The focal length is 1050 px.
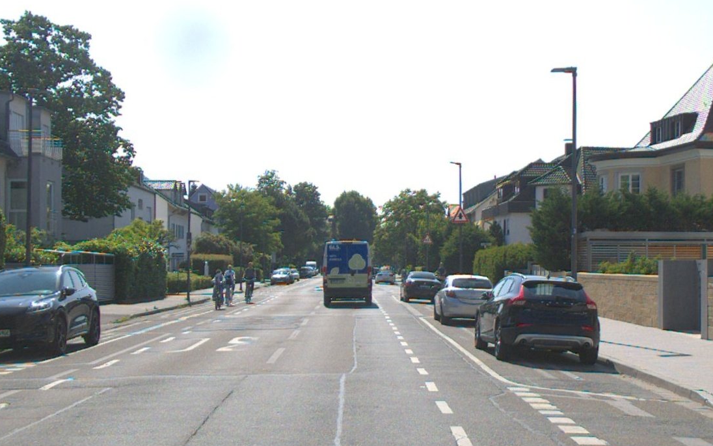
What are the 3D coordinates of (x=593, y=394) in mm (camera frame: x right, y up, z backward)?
(3059, -2105, -13407)

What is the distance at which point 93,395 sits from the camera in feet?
43.3

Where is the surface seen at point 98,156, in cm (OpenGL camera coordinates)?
(-1428, 348, -5890)

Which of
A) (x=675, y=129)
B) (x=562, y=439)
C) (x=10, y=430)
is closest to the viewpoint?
(x=562, y=439)

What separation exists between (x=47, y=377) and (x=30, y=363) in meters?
3.15

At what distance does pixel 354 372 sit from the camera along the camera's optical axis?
15.7 metres

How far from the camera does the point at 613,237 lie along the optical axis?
37.1 m

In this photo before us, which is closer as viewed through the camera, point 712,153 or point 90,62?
point 712,153

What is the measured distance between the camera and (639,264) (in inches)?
1195

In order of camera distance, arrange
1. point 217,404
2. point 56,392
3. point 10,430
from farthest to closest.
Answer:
point 56,392 > point 217,404 > point 10,430

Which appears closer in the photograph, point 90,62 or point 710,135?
point 710,135

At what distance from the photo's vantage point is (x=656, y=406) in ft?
40.9

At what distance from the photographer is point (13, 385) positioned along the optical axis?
14.6m

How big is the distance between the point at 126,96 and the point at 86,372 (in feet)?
152

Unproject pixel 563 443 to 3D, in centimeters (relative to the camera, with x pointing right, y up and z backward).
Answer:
(188, -191, -942)

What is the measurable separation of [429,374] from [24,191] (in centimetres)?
3637

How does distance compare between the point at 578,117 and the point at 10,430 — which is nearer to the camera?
the point at 10,430

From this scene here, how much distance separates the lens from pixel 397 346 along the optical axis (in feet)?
67.9

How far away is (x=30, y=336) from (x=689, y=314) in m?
15.2

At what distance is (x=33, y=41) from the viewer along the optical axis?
58.7 meters

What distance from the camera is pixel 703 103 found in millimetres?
52825

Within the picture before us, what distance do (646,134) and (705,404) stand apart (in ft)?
154

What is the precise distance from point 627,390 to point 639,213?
26459mm
